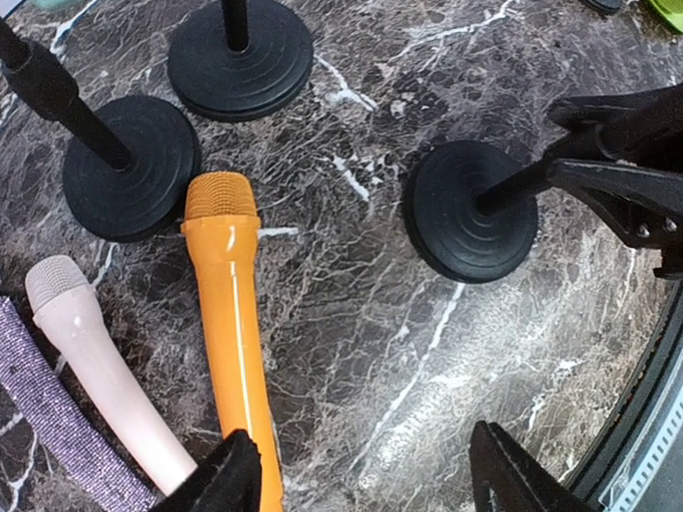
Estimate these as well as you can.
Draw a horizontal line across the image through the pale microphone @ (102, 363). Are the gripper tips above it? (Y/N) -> N
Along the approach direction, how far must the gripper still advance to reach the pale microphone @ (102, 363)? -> 8.9 centimeters
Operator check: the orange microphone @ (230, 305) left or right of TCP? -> left
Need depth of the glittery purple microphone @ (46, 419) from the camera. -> 18.1 centimeters
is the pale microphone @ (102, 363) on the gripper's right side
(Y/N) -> N
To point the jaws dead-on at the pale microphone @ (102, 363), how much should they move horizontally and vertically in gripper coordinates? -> left by 16.2 centimeters / down by 6.6 centimeters
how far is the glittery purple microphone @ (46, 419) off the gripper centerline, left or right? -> left by 20.6 centimeters
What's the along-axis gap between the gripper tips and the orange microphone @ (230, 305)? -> 12.2 centimeters
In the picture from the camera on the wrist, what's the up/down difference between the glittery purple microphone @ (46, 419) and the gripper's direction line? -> down by 9.5 centimeters
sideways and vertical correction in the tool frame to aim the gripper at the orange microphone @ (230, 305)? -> left by 7.8 centimeters / down by 3.8 centimeters
